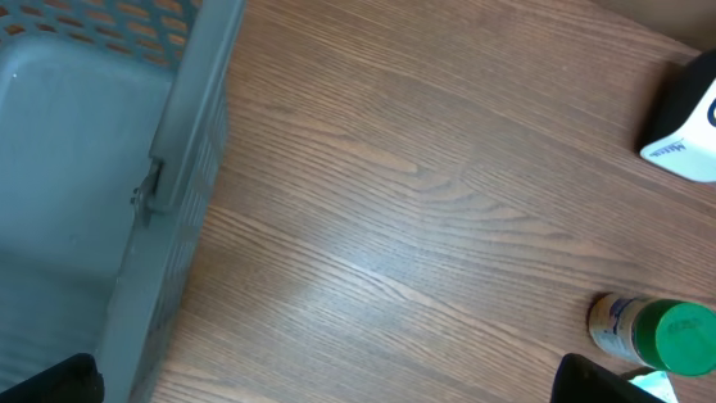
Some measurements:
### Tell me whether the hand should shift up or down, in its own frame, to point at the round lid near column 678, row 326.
Go down.

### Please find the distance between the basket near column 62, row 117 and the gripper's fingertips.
Close to 41.9 cm.

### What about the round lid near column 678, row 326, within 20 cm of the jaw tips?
no

